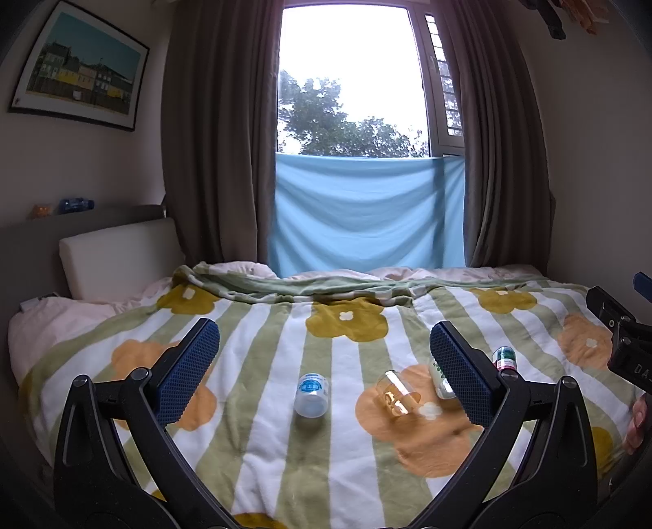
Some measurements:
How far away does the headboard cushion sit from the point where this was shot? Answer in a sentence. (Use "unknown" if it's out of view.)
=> It's about 745 mm away.
